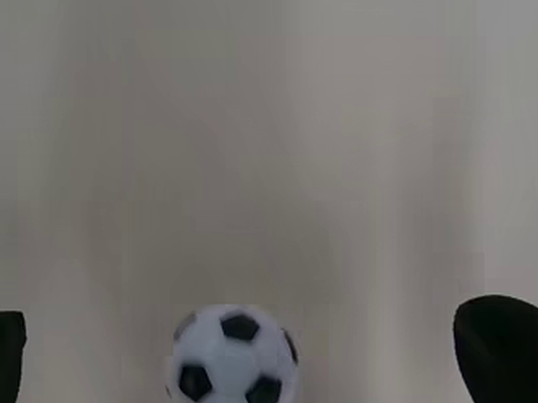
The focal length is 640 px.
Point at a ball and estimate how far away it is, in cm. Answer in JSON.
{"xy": [234, 369], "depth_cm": 9.9}
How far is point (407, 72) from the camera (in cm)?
14.8
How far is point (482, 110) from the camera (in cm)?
14.6
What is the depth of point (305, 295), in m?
0.130
